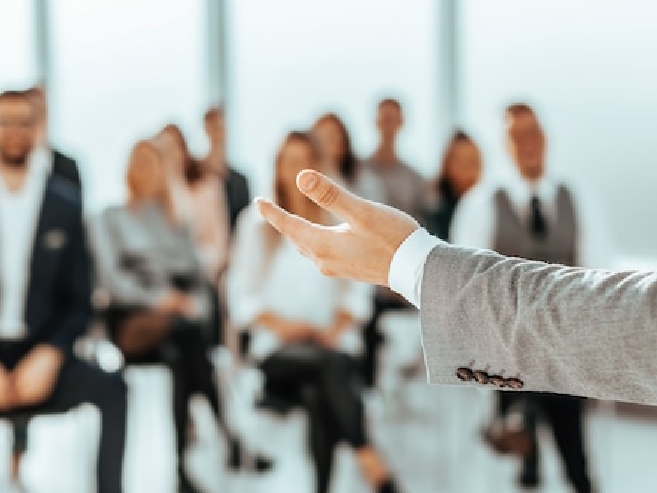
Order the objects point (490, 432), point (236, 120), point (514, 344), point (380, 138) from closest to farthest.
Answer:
1. point (514, 344)
2. point (490, 432)
3. point (380, 138)
4. point (236, 120)

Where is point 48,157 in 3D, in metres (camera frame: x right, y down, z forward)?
(-1.20, -0.38, 4.89)

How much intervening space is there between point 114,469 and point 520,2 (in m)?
3.39

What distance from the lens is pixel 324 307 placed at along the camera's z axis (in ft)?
11.9

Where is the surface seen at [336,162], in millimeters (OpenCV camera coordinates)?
(33, -343, 4648)

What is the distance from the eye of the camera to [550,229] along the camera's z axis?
3.53m

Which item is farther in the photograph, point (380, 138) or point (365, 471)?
point (380, 138)

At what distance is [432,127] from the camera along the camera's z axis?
5.81 metres

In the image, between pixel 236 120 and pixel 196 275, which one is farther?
pixel 236 120

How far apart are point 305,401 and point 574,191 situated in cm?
107

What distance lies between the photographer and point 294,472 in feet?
13.6

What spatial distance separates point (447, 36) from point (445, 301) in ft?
16.1

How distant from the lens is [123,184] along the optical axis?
14.0 feet

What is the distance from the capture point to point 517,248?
11.5 feet

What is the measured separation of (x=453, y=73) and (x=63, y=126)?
2.56 m

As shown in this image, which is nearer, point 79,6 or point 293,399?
point 293,399

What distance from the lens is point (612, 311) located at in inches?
32.9

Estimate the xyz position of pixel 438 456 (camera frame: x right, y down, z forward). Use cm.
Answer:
(42, 80, 433)

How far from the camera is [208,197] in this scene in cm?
497

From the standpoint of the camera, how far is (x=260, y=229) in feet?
11.9

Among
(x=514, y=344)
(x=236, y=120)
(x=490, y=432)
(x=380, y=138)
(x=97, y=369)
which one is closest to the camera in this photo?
(x=514, y=344)

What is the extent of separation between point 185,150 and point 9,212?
5.85 feet

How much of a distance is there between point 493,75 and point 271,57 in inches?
53.3
